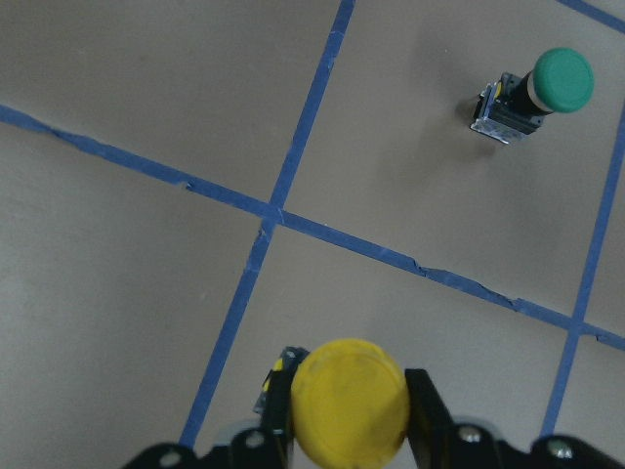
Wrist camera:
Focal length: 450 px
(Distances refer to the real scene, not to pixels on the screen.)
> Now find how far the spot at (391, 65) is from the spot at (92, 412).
303 mm
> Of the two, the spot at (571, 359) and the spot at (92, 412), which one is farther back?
the spot at (571, 359)
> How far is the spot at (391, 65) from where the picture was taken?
325 mm
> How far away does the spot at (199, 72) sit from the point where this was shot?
303 mm
